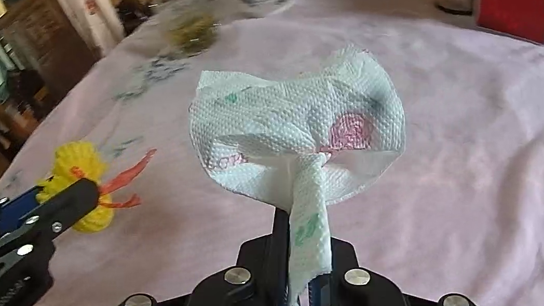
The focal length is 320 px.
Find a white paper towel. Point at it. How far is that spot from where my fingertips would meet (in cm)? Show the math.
Where the fingertips would meet: pixel (299, 223), depth ≈ 12.9 cm
White paper towel: pixel (299, 144), depth ≈ 11.8 cm
Forward = object depth − fingertip depth = 11.8 − 12.9 = -1.1 cm
Right of the fingertips ≈ 0.0 cm
Down from the fingertips ≈ -3.3 cm
Straight-line distance = √(forward² + right² + down²) = √((-1.1)² + 0.0² + (-3.3)²) = 3.5 cm
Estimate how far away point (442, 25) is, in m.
0.324
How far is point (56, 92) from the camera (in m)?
0.732
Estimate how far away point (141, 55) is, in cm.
43.1
